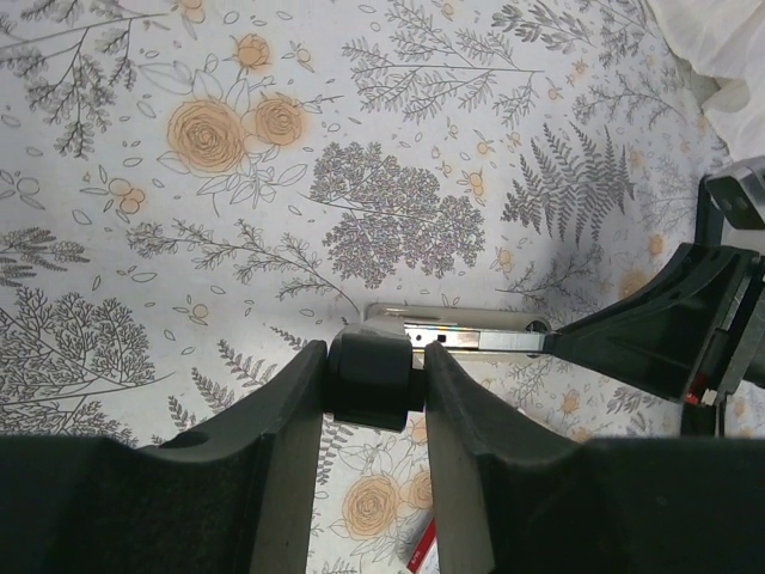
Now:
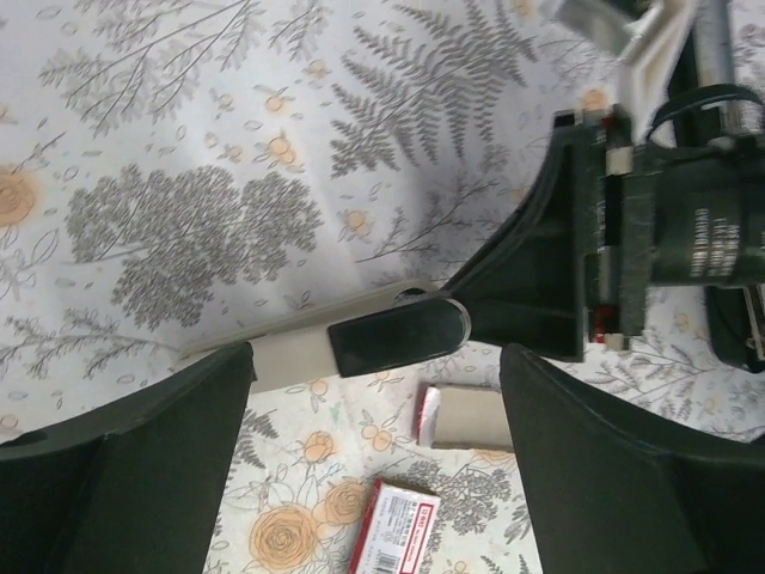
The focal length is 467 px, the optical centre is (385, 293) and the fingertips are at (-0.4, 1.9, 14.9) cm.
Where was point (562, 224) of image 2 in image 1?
[702, 306]
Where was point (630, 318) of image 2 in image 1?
[728, 382]
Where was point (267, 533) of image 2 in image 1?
[360, 497]
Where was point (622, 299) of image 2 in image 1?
[728, 366]
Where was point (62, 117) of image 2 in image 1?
[345, 84]
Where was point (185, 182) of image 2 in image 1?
[408, 174]
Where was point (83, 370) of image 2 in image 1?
[278, 290]
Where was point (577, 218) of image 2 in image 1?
[724, 301]
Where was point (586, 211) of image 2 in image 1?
[731, 298]
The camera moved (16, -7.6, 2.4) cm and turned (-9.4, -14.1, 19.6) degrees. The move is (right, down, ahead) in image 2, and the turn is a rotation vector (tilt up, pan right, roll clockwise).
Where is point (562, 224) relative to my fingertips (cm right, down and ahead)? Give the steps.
Match in image 1: (702, 306)
Lens distortion: small
Without the rotation = (702, 306) rotated by (9.4, 14.1, -19.6) degrees = (888, 63)
Parallax in x = 888 - 562 = 326 px
Pixels from centre = 888 - 385 = 503 px
Depth = (focal length * move right - pixels from centre * move ahead) / parallax = (467 * 16 - 503 * 2.4) / 326 = (7472 - 1207.2) / 326 = 6264.8 / 326 = 19.2 cm
Right of the camera = (x - centre x) * depth / focal length = (562 - 385) * 19.2 / 467 = 7.3 cm
Down from the camera = (y - centre y) * depth / focal length = (224 - 293) * 19.2 / 467 = -2.8 cm
Offset = (right, down, depth) - fingertips = (7.3, -2.8, 19.2) - (-0.4, 1.9, 14.9) = (7.7, -4.7, 4.3) cm
If I closed now, would that point be between the fingertips? no
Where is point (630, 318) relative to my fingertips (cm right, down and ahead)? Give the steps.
Match in image 1: (728, 382)
Lens distortion: small
Without the rotation = (728, 382) rotated by (9.4, 14.1, -19.6) degrees = (949, 144)
Parallax in x = 949 - 630 = 319 px
Pixels from centre = 949 - 385 = 564 px
Depth = (focal length * move right - pixels from centre * move ahead) / parallax = (467 * 16 - 564 * 2.4) / 319 = (7472 - 1353.6) / 319 = 6118.4 / 319 = 19.2 cm
Right of the camera = (x - centre x) * depth / focal length = (630 - 385) * 19.2 / 467 = 10.1 cm
Down from the camera = (y - centre y) * depth / focal length = (318 - 293) * 19.2 / 467 = 1.0 cm
Offset = (right, down, depth) - fingertips = (10.1, 1.0, 19.2) - (-0.4, 1.9, 14.9) = (10.5, -0.9, 4.3) cm
If I closed now, would that point be between the fingertips? no
